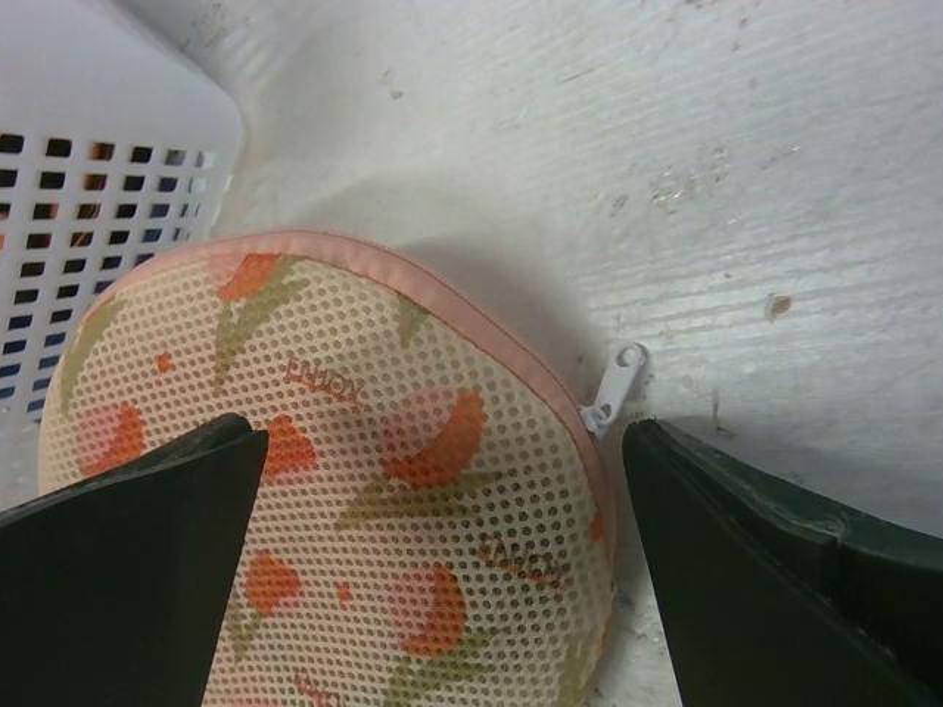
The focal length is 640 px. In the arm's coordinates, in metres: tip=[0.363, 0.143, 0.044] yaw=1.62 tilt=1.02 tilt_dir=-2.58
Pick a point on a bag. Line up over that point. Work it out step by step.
Bag: pixel (425, 589)
Going straight down, the gripper lands at: (446, 429)
Gap right in the picture ≈ -0.008 m
Gap up in the picture ≈ -0.042 m
Picture right, in the arm's axes = (cos(yaw), sin(yaw)) = (cos(1.62), sin(1.62)) = (-0.049, 0.999)
Picture up, in the arm's axes = (-sin(yaw), cos(yaw)) = (-0.999, -0.049)
Move = gap right · picture right + gap up · picture up = -0.008 · (-0.049, 0.999) + (-0.042) · (-0.999, -0.049) = (0.042, -0.006) m
Goal = tip + move = (0.363, 0.143) + (0.042, -0.006) = (0.405, 0.137) m
Length of the move = √(0.042² + (-0.006)²) = 0.042 m
Already lined up (within 0.02 m)? 0.042 ≥ 0.02, so no
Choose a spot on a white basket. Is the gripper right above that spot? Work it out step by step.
White basket: pixel (87, 140)
Going straight down, the gripper lands at: (446, 429)
Gap right in the picture ≈ -0.105 m
Gap up in the picture ≈ 0.078 m
Picture right, in the arm's axes = (cos(yaw), sin(yaw)) = (cos(1.62), sin(1.62)) = (-0.049, 0.999)
Picture up, in the arm's axes = (-sin(yaw), cos(yaw)) = (-0.999, -0.049)
Move = gap right · picture right + gap up · picture up = -0.105 · (-0.049, 0.999) + 0.078 · (-0.999, -0.049) = (-0.073, -0.109) m
Goal = tip + move = (0.363, 0.143) + (-0.073, -0.109) = (0.290, 0.034) m
Length of the move = √((-0.073)² + (-0.109)²) = 0.131 m
Lined up (within 0.02 m)? 0.131 ≥ 0.02, so no
